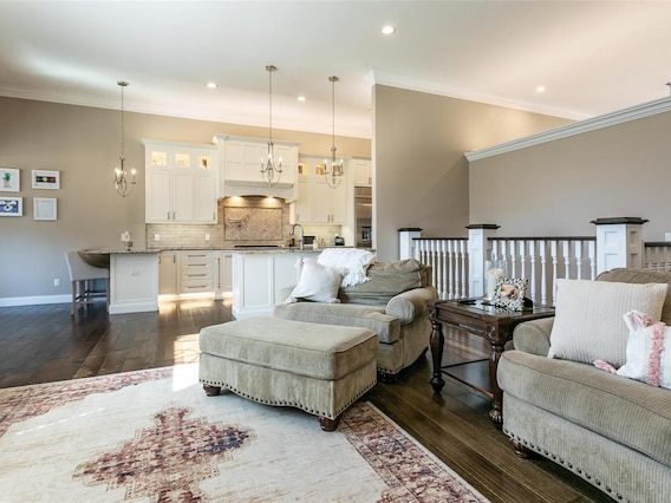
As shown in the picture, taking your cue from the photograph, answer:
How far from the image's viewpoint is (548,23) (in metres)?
4.15

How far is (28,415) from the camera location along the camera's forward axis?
87.6 inches

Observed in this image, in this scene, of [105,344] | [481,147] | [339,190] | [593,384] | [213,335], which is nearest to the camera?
[593,384]

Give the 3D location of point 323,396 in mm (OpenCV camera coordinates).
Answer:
(-65, 767, 2006)

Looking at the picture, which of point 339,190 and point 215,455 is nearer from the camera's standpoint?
point 215,455

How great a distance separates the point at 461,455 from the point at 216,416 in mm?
1345

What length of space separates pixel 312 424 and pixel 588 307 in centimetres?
151

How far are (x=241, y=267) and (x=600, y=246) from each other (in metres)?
3.81

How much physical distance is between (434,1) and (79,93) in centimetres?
571

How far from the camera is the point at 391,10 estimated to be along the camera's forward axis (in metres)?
3.94

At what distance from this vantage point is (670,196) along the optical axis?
393cm

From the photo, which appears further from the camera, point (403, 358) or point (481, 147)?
point (481, 147)

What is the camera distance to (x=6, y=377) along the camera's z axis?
2856 millimetres

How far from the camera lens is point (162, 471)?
1.67 meters

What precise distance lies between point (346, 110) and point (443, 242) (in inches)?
140

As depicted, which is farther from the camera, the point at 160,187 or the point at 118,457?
the point at 160,187

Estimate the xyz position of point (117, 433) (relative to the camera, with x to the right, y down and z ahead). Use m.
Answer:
(-1.14, 0.96, 2.01)

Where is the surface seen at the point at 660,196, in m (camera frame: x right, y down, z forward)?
(3.51, -0.59, 4.00)

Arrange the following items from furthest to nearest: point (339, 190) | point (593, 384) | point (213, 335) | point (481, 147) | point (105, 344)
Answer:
point (339, 190) → point (481, 147) → point (105, 344) → point (213, 335) → point (593, 384)

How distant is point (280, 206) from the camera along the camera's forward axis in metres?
7.88

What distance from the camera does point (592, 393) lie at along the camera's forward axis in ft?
4.59

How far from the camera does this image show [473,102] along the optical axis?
6.14 meters

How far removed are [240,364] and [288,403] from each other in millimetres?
393
